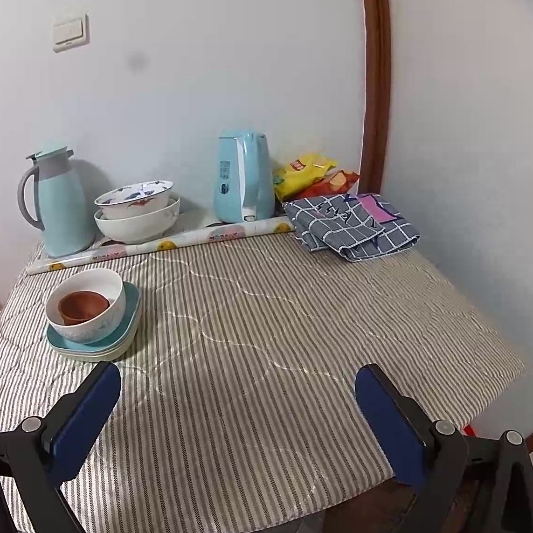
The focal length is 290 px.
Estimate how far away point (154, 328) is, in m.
0.40
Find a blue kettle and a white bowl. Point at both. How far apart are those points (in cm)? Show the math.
Blue kettle: pixel (244, 193), depth ~ 55.2 cm
White bowl: pixel (107, 282), depth ~ 39.0 cm
Gap across the image ~ 27.1 cm
Depth gap = 55.2 - 39.0 = 16.2 cm
Total distance = sqrt(gap across the image**2 + depth gap**2) = sqrt(27.1**2 + 16.2**2) = 31.6 cm
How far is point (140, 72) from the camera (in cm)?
49.7
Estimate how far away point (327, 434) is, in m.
0.27
